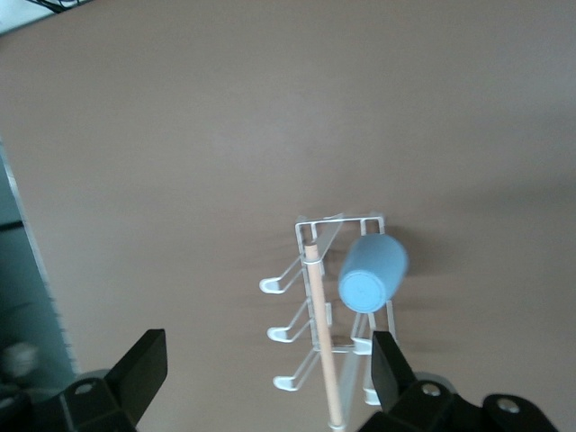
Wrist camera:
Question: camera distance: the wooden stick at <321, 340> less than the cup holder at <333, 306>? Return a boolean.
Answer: true

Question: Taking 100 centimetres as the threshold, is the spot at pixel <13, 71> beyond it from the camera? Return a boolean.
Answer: false

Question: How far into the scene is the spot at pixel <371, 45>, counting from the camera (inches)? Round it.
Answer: 18 inches

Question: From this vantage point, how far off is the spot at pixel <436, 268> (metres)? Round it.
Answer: 0.51 metres

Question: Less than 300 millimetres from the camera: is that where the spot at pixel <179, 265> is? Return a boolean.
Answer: false

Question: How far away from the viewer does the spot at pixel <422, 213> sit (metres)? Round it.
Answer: 0.50 metres

